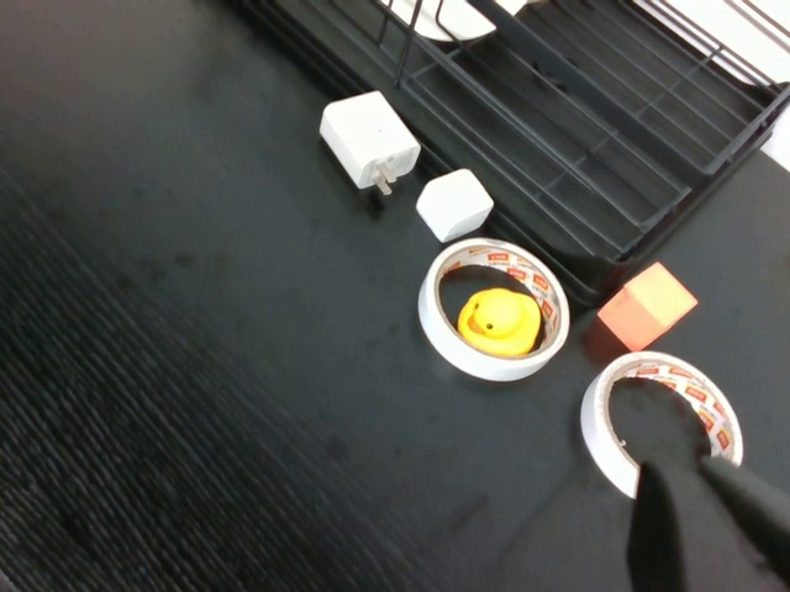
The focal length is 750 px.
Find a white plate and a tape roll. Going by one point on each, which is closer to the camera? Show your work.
White plate: at (467, 25), depth ~ 58.9 cm
Tape roll: at (500, 255), depth ~ 48.3 cm
Comparison: 48.3 < 58.9
Closer: tape roll
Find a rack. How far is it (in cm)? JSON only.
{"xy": [605, 188], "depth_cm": 54.5}
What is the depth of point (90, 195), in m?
0.440
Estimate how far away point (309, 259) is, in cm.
45.7
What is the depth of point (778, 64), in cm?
63.3
